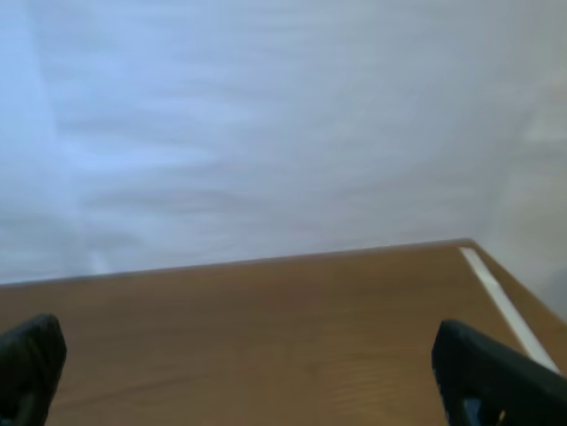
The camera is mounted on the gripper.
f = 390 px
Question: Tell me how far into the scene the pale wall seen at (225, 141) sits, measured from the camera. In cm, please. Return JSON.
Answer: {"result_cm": 65.5}

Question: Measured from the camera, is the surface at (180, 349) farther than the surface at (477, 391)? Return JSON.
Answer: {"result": true}

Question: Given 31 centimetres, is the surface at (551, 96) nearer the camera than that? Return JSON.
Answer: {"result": false}

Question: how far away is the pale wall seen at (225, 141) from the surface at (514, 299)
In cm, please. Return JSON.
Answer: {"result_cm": 57.3}

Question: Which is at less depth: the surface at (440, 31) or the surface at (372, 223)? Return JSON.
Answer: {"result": "surface at (440, 31)"}

